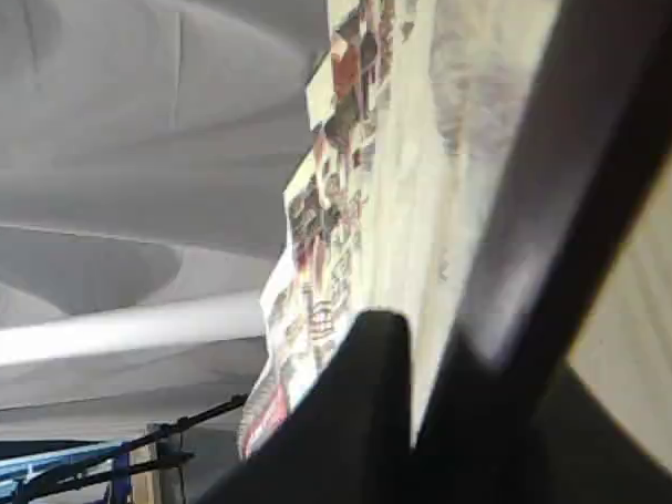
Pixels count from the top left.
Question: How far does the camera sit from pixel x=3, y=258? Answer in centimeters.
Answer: 244.6

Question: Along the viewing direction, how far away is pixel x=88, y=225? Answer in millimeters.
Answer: 2395

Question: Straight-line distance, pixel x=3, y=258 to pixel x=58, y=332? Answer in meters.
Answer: 1.941

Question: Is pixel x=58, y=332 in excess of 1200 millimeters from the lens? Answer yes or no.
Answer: no

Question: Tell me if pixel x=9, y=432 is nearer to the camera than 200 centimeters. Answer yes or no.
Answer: no

